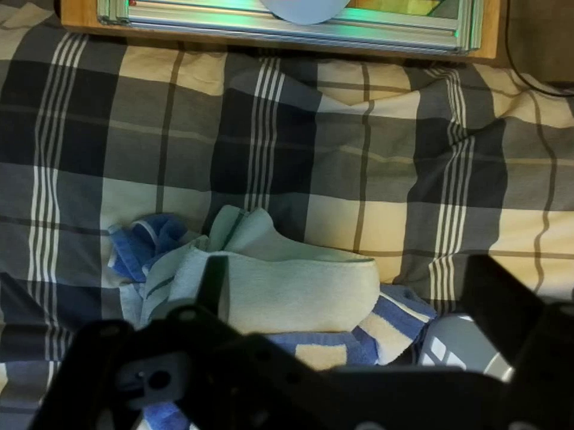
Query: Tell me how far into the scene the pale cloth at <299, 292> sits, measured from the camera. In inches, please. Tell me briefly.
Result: 21.5 in from the camera.
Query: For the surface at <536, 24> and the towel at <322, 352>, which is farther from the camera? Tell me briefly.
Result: I think the surface at <536, 24>.
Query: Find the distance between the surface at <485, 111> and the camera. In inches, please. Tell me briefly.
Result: It's 27.8 in away.
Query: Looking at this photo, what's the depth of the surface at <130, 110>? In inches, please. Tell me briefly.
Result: It's about 24.1 in away.
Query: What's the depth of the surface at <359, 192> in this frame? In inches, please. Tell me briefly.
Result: Depth: 25.2 in.
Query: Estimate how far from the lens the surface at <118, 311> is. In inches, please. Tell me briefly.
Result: It's about 23.9 in away.
